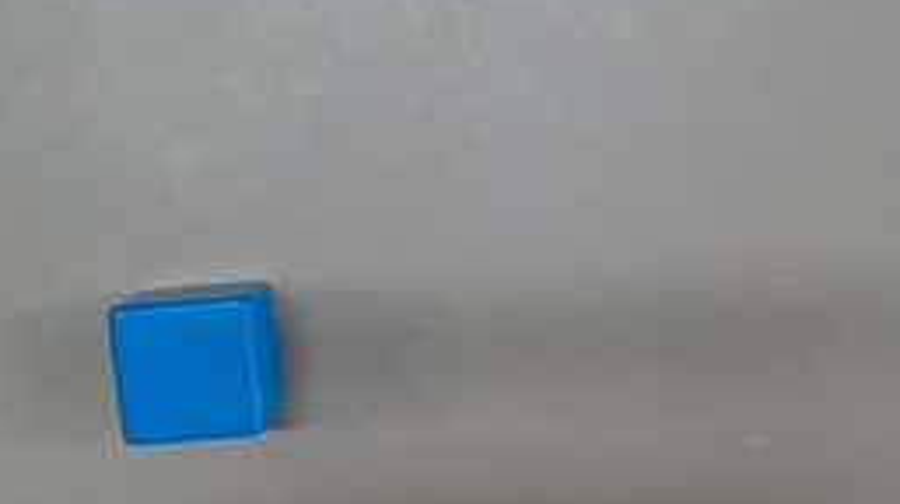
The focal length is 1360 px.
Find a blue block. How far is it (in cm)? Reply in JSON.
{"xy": [190, 348], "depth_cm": 46.9}
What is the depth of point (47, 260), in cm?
51.0
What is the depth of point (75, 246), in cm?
50.9
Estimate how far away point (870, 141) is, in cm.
50.7
